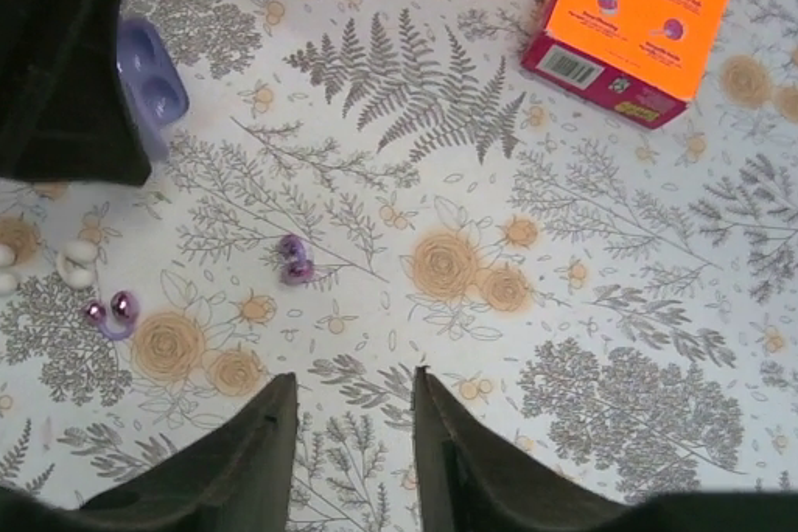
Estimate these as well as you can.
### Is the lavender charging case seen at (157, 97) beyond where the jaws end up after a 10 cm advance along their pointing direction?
yes

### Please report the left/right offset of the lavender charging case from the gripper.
10.2 cm left or so.

